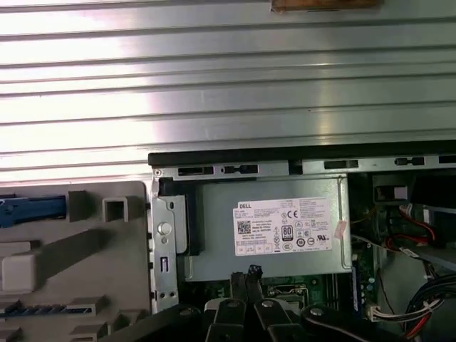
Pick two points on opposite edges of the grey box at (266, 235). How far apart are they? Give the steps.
Physical size: about 7.6 cm
Opposite edges: (263, 181), (269, 276)
Size in pixels = sqrt((269 - 263)^2 + (276 - 181)^2) = 95 px
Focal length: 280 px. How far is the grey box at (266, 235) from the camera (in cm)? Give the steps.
Depth = focal length * physical size / size in pixels = 280 * 7.6 / 95 = 22.4 cm
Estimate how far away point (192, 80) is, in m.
0.381
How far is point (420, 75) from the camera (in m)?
0.389
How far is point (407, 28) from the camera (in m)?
0.391
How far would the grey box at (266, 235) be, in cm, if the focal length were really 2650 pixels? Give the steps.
Depth = focal length * physical size / size in pixels = 2650 * 7.6 / 95 = 212.0 cm
